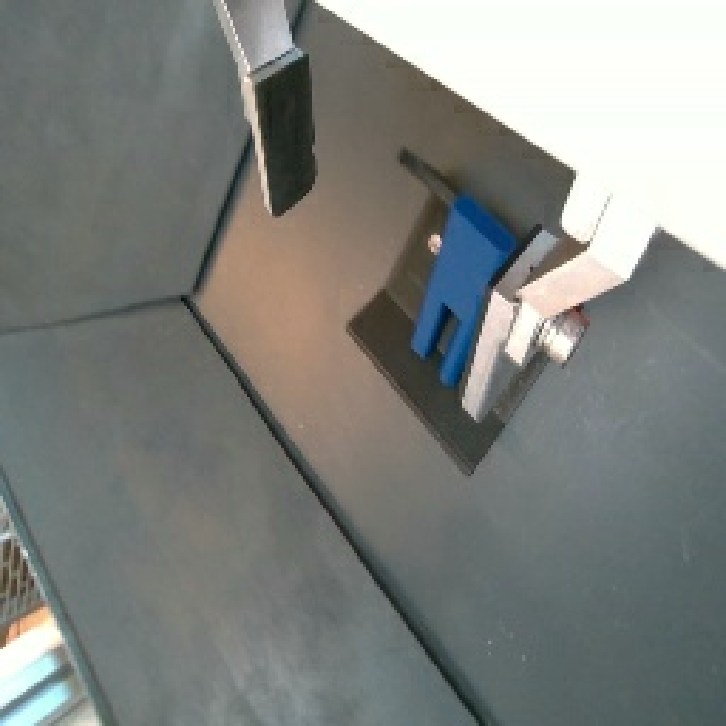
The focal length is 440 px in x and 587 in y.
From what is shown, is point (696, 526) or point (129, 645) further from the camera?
point (129, 645)

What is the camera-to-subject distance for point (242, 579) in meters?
0.367

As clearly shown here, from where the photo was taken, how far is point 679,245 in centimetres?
25.7

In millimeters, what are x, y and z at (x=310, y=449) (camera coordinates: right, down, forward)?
(-40, 59, 403)

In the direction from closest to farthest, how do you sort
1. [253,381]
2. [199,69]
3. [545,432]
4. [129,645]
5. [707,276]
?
1. [707,276]
2. [545,432]
3. [129,645]
4. [199,69]
5. [253,381]

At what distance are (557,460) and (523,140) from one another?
0.538ft

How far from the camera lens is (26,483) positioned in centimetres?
39.1

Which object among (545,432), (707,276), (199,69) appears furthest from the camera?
(199,69)

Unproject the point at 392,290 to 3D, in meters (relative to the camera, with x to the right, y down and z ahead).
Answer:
(0.029, -0.042, 0.342)

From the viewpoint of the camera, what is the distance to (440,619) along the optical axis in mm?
352

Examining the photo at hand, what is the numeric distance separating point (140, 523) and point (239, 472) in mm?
89

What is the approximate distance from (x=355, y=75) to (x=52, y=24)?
24.2cm

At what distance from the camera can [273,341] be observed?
0.414 m

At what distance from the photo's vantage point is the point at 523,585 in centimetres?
31.8

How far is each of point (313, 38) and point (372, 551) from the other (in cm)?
32.9

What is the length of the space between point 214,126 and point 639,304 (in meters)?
0.349

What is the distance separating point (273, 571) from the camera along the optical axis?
36.9 centimetres

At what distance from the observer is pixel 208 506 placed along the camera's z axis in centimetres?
38.7

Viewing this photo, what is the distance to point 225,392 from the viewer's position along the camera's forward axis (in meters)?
0.427

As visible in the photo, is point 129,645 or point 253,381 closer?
point 129,645

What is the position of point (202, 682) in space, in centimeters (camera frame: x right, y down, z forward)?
(-11.8, 18.6, 34.0)

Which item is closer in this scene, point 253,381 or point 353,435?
point 353,435

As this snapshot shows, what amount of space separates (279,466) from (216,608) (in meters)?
0.100
